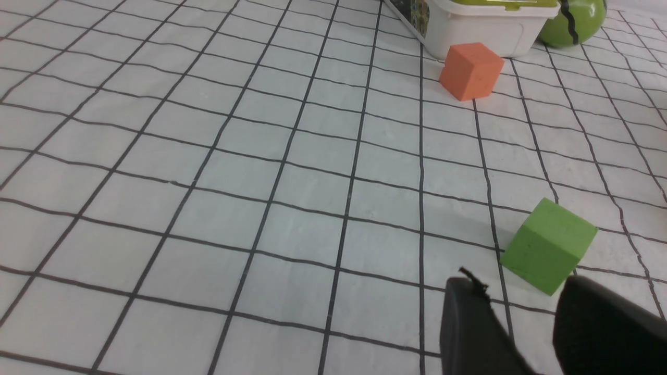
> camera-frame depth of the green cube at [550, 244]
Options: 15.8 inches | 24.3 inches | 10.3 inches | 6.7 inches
10.3 inches
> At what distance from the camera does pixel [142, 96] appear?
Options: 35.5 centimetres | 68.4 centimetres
35.5 centimetres
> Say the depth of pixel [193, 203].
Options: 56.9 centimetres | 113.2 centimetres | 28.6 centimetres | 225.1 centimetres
28.6 centimetres
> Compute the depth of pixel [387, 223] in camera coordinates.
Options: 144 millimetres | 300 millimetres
300 millimetres
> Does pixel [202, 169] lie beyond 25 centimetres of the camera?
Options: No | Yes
Yes
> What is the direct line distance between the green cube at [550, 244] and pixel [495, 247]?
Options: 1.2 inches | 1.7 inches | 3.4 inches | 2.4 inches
1.7 inches
